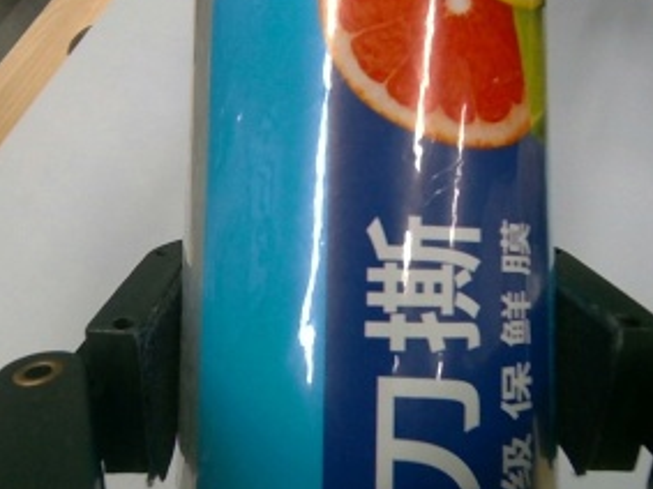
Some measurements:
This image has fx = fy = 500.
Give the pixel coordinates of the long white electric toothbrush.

Not in view

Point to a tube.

(365, 252)

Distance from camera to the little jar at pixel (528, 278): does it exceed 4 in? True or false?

Not visible

